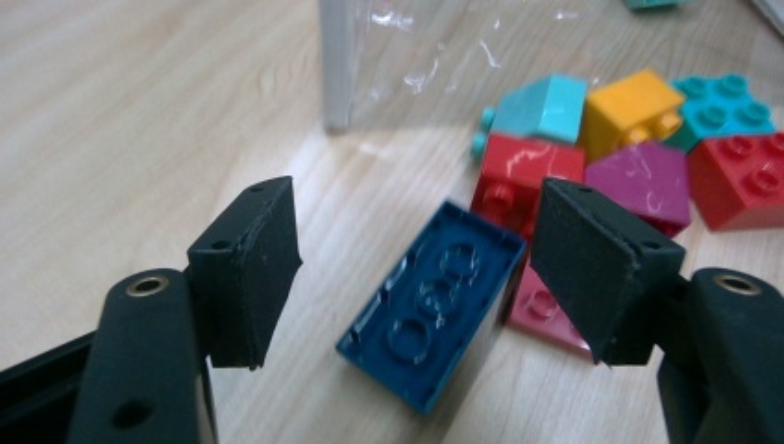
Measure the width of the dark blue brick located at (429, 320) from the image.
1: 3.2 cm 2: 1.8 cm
1
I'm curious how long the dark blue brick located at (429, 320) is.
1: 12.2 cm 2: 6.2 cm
2
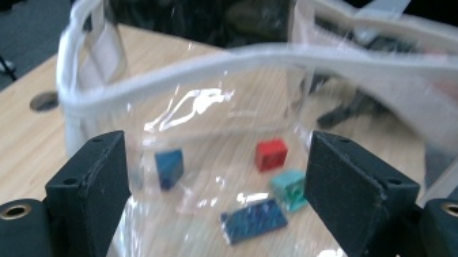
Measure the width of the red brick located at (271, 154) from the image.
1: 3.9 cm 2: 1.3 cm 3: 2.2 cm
1
